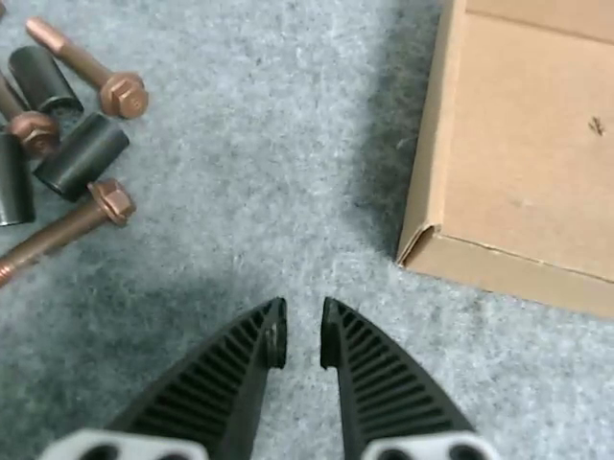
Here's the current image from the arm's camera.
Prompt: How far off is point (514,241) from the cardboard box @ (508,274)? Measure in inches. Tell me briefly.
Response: Roughly 1.2 inches in a straight line.

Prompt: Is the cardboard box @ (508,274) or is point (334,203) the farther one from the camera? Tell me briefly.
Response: Farther: point (334,203)

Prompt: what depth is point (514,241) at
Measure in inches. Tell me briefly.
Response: It's about 6.8 inches away.

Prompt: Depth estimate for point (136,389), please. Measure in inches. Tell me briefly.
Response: That's 5.7 inches.

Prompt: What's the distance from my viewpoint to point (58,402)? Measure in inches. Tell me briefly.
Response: About 5.6 inches from the camera.

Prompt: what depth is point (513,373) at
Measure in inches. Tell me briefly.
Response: I'd say 6.1 inches.

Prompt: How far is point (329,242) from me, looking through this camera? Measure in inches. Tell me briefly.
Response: It's 6.7 inches away.

